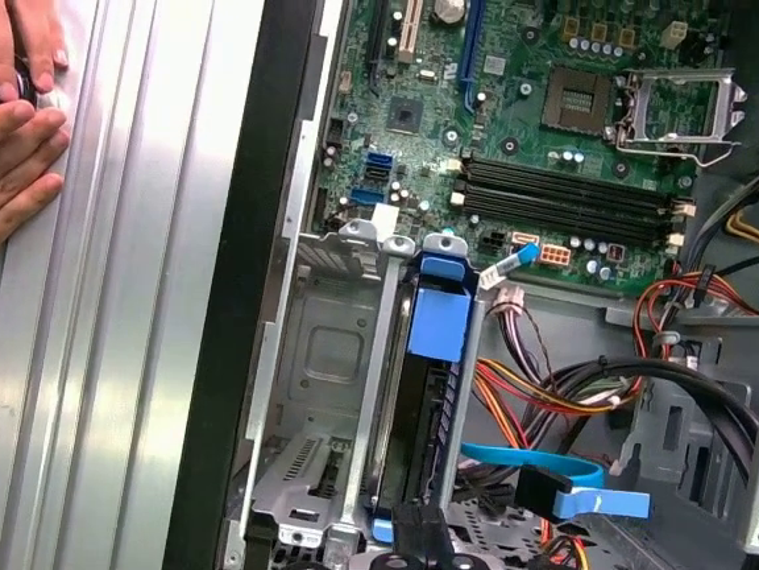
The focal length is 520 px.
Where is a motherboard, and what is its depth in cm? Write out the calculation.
Pixel: (488, 118)
Endpoints: (335, 85), (697, 154)
Apparent size = sqrt((697 - 335)**2 + (154 - 85)**2) = 369 px
Physical size ~ 23.7 cm
Distance = focal length * physical size / apparent size = 520 * 23.7 / 369 = 33.4 cm
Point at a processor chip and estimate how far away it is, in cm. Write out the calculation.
Pixel: (579, 95)
Endpoints: (547, 96), (608, 106)
Apparent size = sqrt((608 - 547)**2 + (106 - 96)**2) = 62 px
Physical size ~ 4.1 cm
Distance = focal length * physical size / apparent size = 520 * 4.1 / 62 = 34.4 cm
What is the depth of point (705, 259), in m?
0.350
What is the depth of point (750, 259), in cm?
34.7
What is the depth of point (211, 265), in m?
0.363
